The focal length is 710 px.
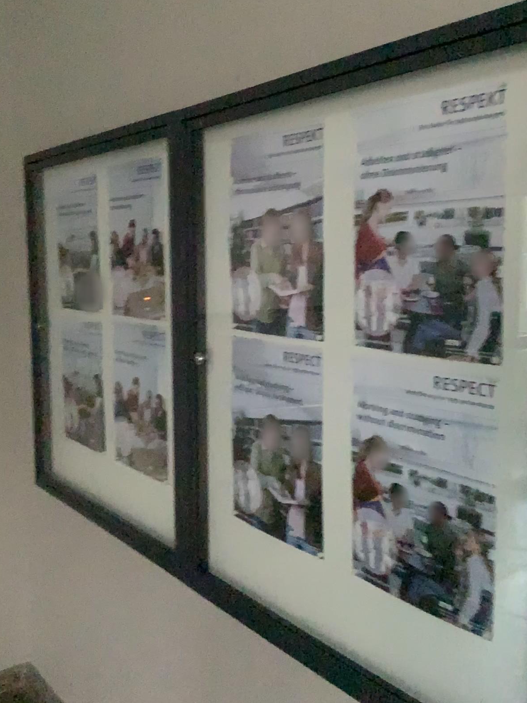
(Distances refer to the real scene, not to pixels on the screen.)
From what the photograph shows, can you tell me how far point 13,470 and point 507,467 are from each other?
210cm

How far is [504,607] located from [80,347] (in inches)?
59.9

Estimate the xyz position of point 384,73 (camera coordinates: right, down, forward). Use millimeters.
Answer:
(198, -456, 1155)

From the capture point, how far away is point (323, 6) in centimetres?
128

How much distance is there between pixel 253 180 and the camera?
1.49 metres

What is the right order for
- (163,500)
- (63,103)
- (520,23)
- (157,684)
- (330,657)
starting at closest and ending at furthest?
(520,23)
(330,657)
(163,500)
(157,684)
(63,103)

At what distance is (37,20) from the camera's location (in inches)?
90.6

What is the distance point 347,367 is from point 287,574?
488mm

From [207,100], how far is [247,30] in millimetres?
191

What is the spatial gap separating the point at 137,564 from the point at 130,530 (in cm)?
10

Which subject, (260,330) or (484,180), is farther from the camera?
(260,330)

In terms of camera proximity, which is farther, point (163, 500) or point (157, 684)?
point (157, 684)

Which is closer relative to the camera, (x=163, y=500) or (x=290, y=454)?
(x=290, y=454)

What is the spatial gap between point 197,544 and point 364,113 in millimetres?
1085

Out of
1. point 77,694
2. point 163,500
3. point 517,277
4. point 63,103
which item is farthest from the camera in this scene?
point 77,694

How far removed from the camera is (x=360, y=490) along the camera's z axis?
1.32 meters

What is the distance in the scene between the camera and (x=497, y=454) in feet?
3.56

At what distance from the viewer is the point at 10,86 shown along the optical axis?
2.50m

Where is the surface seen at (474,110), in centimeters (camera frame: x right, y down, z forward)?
(32, -36, 106)

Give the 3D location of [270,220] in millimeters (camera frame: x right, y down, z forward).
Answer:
(15, -270, 1456)

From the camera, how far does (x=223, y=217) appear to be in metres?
1.59

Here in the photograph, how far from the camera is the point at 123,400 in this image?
2.03 m

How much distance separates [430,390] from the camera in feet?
3.87
